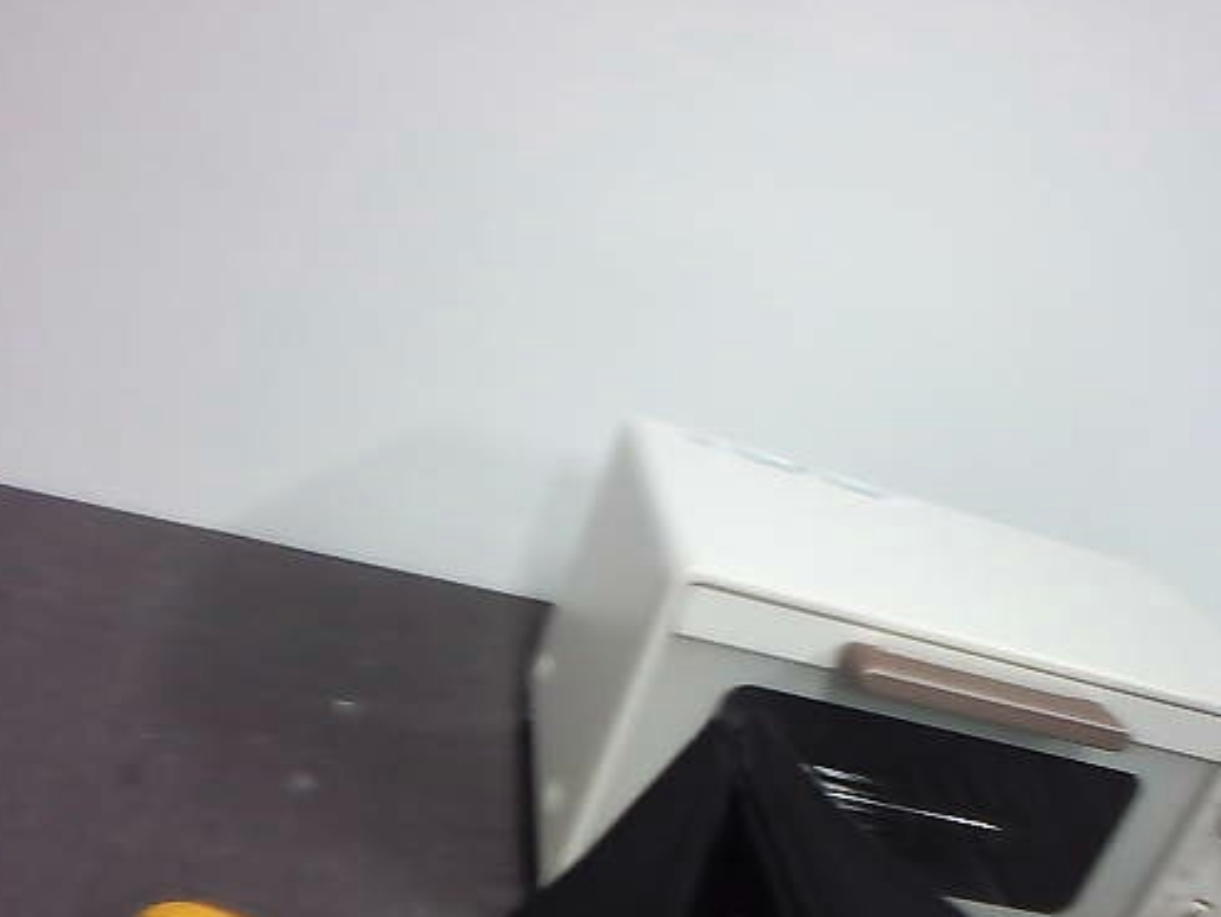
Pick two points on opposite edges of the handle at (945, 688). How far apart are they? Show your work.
Real size ~ 13.1 cm
Edges: (839, 661), (1128, 735)
Apparent size = sqrt((1128 - 839)**2 + (735 - 661)**2) = 298 px
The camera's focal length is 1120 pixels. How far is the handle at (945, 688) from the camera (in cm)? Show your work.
Depth = focal length * real size / apparent size = 1120 * 13.1 / 298 = 49.2 cm
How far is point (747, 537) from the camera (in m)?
0.502
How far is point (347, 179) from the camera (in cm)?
70.5
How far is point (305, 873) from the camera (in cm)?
51.2
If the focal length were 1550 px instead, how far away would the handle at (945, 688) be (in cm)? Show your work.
Depth = focal length * real size / apparent size = 1550 * 13.1 / 298 = 68.1 cm
